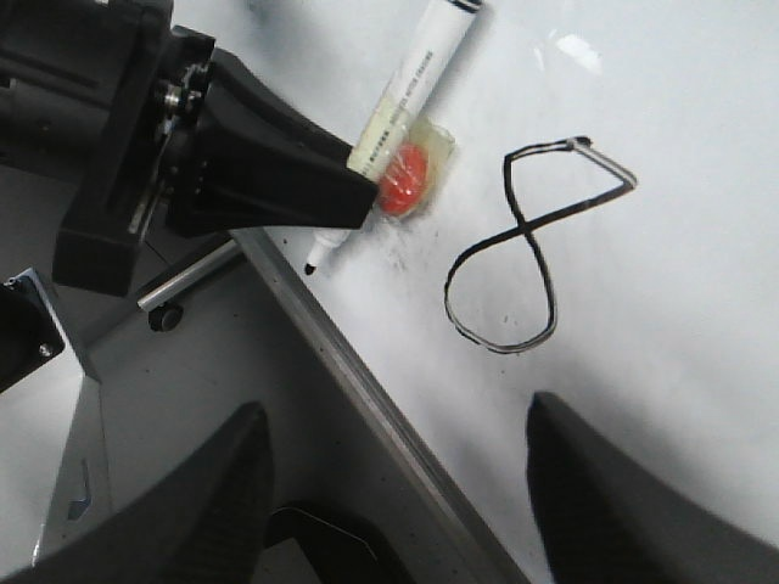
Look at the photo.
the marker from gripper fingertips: 15.5 centimeters
